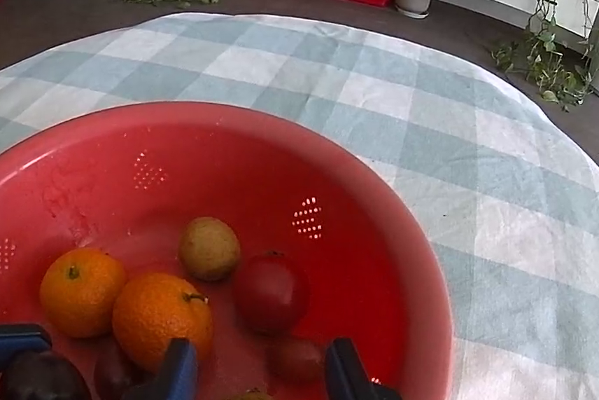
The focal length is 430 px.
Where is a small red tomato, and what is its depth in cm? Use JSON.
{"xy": [271, 284], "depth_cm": 16.8}
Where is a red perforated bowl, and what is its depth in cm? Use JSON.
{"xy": [115, 180], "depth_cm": 19.4}
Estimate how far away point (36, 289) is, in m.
0.176
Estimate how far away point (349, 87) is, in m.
0.311
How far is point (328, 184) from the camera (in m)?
0.170
